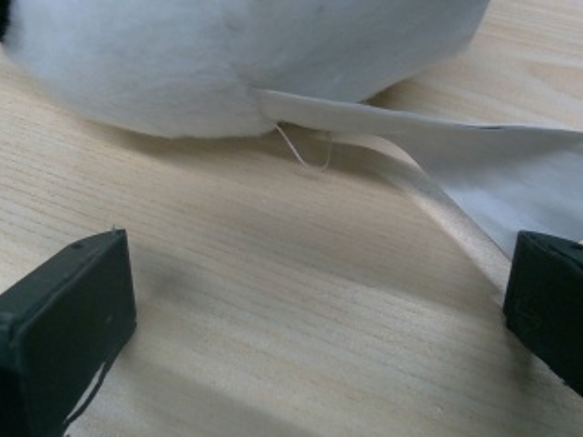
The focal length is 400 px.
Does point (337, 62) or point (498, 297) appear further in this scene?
point (498, 297)

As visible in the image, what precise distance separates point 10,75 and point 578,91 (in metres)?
0.20

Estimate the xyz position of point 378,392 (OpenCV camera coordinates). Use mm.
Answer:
(20, 40, 90)

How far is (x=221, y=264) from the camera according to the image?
0.340 ft

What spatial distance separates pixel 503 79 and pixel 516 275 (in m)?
0.08

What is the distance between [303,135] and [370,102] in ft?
0.09

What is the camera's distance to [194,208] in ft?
0.36

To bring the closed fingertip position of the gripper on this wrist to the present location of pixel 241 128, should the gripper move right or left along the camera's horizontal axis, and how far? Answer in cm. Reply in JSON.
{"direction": "left", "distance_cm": 1.8}

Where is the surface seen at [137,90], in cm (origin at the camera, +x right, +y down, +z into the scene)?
(-3.2, -2.6, 8.1)

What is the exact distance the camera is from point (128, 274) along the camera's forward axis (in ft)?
0.26

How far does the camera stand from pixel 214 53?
8.0cm

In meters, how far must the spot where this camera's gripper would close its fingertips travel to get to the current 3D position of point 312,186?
0.02

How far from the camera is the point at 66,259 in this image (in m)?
0.07

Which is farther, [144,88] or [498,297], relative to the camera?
[498,297]

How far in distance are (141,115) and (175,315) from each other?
4.8 centimetres

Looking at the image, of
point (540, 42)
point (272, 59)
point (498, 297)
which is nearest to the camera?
point (272, 59)

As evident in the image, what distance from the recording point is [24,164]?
0.12 m

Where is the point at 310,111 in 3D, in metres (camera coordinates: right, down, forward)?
(0.004, -0.023, 0.085)

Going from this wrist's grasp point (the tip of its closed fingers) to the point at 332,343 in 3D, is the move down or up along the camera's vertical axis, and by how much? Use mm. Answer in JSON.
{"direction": "down", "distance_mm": 21}

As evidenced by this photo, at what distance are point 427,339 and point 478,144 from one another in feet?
0.16

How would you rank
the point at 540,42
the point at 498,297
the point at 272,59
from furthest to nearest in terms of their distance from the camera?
the point at 540,42 → the point at 498,297 → the point at 272,59

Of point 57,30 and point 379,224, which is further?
point 379,224

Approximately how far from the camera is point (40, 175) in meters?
0.12

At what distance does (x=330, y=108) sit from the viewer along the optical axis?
8.2 centimetres

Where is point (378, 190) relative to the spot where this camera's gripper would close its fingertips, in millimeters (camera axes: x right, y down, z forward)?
(19, -17, 3)

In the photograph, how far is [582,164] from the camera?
95 mm
